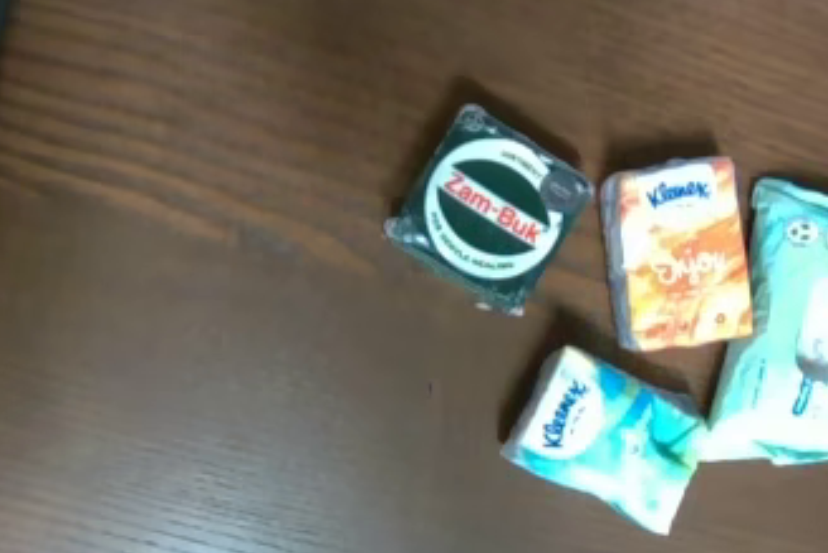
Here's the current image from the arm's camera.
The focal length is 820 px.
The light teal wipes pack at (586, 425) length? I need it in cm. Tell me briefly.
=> Somewhere around 7.3 centimeters.
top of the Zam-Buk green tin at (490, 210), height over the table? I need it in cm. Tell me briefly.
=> Its top is 2.5 centimeters up.
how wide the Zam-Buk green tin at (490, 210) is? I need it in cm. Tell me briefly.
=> I'd say 6.0 centimeters.
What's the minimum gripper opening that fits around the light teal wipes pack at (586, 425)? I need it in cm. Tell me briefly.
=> 4.8 centimeters, roughly.
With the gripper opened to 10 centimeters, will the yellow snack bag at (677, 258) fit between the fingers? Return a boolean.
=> true
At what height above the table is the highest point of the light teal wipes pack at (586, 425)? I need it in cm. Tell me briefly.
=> It reaches 3.4 centimeters.
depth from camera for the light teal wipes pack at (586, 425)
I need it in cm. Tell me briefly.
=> It's 32.2 centimeters away.
